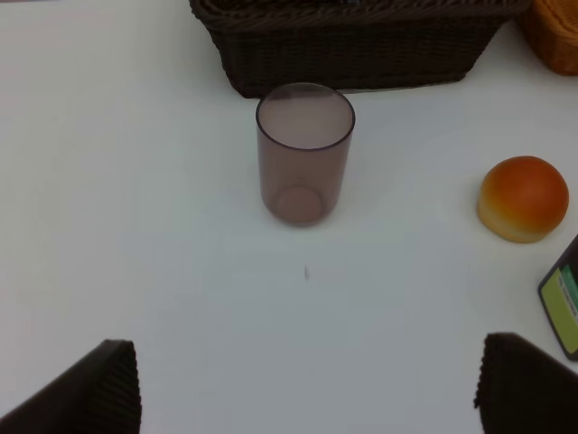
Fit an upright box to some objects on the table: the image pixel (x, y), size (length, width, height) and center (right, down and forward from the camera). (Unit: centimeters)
1. translucent brown cup: [304, 130], [6.4, 6.2, 9.8], [0.9, -3.8, 40.8] cm
2. orange bread bun: [521, 199], [6.0, 4.2, 5.5], [17.6, -1.0, 42.1] cm

